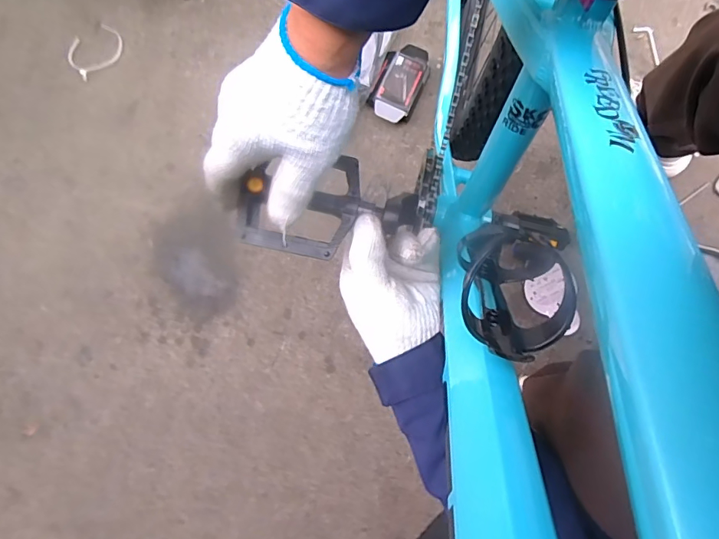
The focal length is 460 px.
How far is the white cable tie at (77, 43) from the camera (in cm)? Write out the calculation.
Endpoints: (69, 65), (120, 34)
True size: about 12.6 cm
Apparent size = sqrt((120 - 69)^2 + (65 - 34)^2) = 60 px
Depth = focal length * true size / apparent size = 460 * 12.6 / 60 = 96.6 cm
